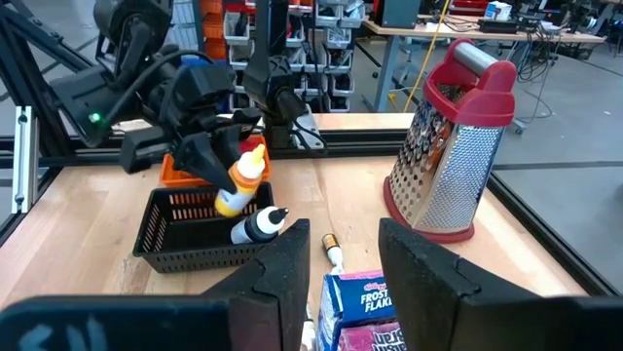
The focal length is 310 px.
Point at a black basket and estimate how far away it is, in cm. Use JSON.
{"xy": [180, 211], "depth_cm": 43.0}
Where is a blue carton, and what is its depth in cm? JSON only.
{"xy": [355, 301], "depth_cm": 22.4}
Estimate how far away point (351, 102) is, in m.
2.847
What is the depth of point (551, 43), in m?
2.273
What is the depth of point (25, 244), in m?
0.394
